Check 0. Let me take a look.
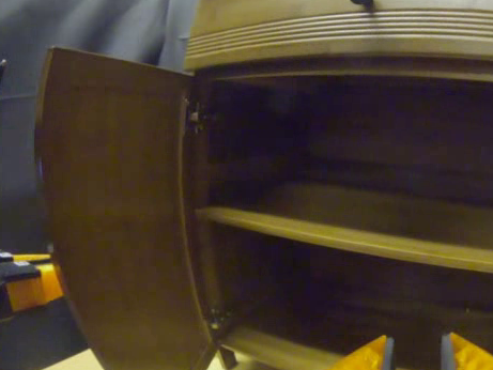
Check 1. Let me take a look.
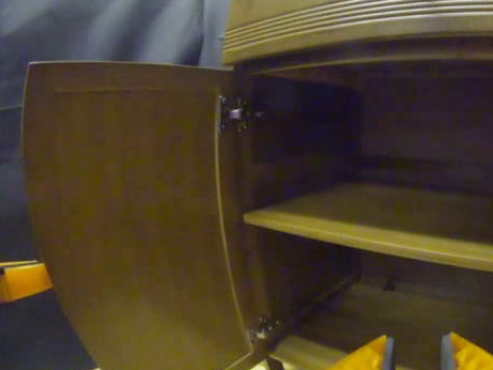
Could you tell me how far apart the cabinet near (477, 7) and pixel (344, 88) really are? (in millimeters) About 396 mm, straight-line.
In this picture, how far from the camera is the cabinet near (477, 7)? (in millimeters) Estimated at 189 mm.
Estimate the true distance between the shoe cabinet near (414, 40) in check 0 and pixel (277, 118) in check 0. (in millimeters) Approximately 379 mm.
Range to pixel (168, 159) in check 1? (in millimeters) Approximately 390 mm.
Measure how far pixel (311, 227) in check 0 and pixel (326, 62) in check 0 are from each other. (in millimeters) That's roughly 233 mm.
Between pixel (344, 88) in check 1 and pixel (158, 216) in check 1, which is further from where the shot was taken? Looks like pixel (344, 88) in check 1.
